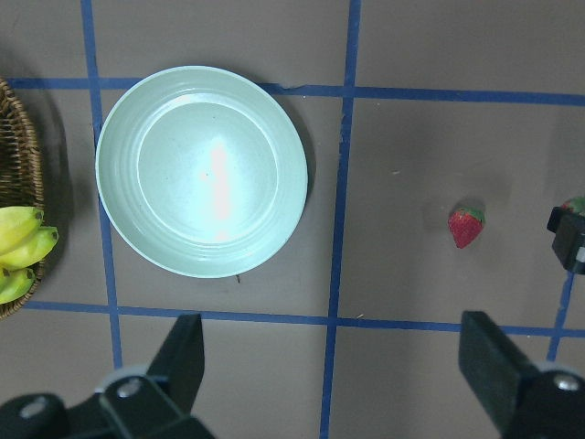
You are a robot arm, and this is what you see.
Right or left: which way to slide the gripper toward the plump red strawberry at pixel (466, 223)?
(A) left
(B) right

B

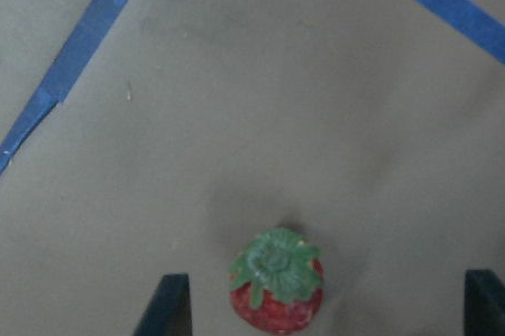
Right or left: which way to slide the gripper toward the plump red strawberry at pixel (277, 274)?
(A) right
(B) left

B

